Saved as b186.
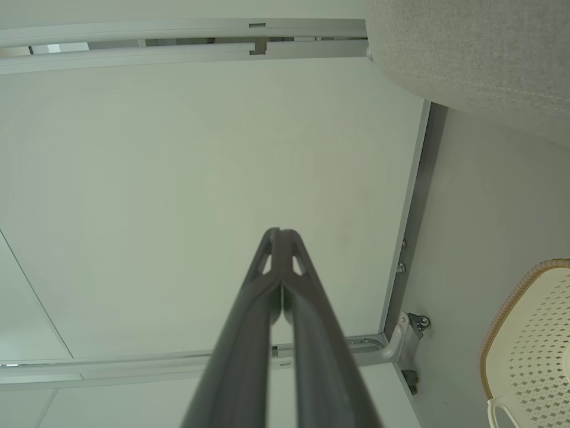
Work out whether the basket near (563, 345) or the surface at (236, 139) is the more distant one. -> The surface at (236, 139) is further away.
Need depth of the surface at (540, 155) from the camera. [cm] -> The depth is 52.1cm.
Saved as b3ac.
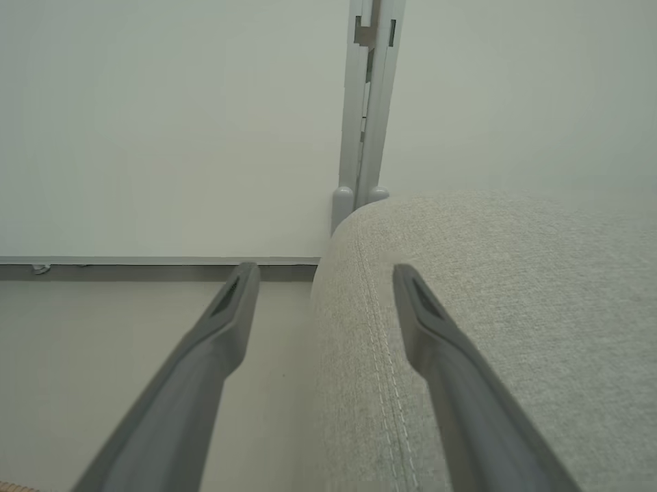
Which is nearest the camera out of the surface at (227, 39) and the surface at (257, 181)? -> The nearer one is the surface at (227, 39).
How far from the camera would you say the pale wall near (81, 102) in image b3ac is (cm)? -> Around 51.4cm.
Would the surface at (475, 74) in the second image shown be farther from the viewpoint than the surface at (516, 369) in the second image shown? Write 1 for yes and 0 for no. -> 1
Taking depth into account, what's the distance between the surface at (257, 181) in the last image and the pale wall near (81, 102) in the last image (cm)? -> roughly 30.8cm
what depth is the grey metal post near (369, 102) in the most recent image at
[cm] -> The depth is 55.8cm.
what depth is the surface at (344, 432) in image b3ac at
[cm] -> 17.7cm.
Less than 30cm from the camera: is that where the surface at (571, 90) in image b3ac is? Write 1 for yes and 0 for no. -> 0
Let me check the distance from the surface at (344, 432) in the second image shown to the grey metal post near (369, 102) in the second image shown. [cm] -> It's about 51.2cm.
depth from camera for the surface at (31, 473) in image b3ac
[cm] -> It's 40.0cm away.
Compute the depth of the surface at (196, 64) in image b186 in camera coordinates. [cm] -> 64.6cm.
